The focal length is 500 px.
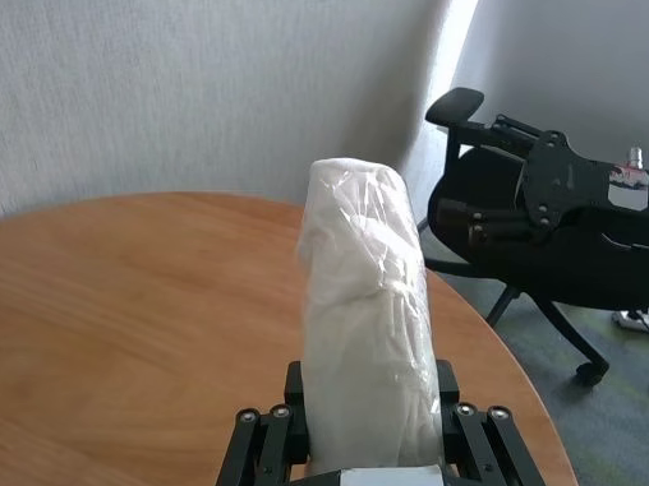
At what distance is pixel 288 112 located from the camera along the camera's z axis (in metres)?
0.829

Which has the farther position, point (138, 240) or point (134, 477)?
point (138, 240)

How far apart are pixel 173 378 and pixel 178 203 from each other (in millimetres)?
220

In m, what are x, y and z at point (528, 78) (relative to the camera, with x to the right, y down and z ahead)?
(0.498, -0.403, 1.200)

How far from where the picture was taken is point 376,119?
1.105 metres

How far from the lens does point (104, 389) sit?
36.3 centimetres

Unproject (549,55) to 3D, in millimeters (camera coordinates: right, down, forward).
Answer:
(531, -442, 1152)

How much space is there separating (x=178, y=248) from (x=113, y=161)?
180 millimetres

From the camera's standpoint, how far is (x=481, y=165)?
1.287m

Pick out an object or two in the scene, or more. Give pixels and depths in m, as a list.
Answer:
- black office chair [538, 259]: 0.989 m
- sandbag [366, 297]: 0.151 m

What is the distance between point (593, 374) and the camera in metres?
1.312

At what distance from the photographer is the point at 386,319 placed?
14.6 centimetres

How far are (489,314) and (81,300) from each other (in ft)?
4.041

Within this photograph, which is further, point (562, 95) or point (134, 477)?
point (562, 95)

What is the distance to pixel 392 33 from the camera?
1005 millimetres

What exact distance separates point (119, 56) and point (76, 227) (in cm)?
19.0

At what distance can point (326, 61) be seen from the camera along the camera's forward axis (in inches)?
33.72

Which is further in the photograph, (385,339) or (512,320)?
(512,320)
